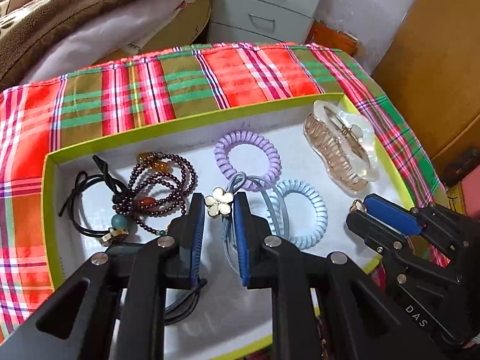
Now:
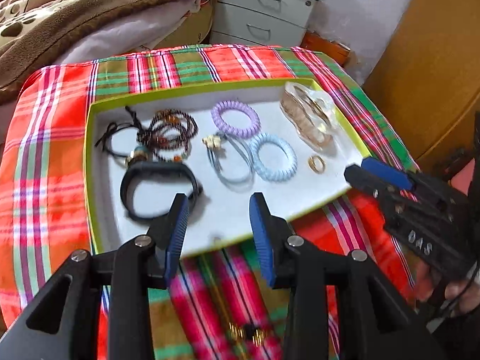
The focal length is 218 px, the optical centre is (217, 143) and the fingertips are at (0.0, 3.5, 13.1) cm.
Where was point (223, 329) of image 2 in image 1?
out of view
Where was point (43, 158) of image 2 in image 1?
[7, 220]
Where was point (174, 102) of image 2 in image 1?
[162, 140]
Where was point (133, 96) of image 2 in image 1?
[106, 137]
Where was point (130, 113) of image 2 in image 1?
[99, 166]
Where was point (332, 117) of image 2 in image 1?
[371, 151]
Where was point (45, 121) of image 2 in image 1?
[5, 169]
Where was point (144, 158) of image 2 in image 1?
[124, 237]
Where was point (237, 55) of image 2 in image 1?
[245, 58]
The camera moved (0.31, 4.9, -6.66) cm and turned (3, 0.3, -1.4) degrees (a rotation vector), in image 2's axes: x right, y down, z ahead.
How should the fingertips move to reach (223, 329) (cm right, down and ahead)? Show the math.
Same point in image 1: out of view, so can't triangulate
Depth by eye: about 12.0 cm
Right of the camera: about 0.4 cm
Down from the camera: about 14.1 cm
From the fingertips = (right, down, depth) - fingertips = (0.4, 14.1, 12.0) - (0.0, 3.5, 13.1) = (0.4, 10.6, -1.1) cm
If I closed now, would that point be between the fingertips? no
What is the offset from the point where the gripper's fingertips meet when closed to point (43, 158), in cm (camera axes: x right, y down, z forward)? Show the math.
Same point in image 1: (7, 220)
Lens distortion: too large to triangulate
Depth by eye: about 16.7 cm
Right of the camera: about -17.5 cm
Down from the camera: about 1.5 cm
From the fingertips = (right, down, depth) - fingertips = (-17.5, 1.5, 16.7) - (0.0, 3.5, 13.1) = (-17.5, -2.0, 3.6) cm
If I closed now, would that point be between the fingertips? no
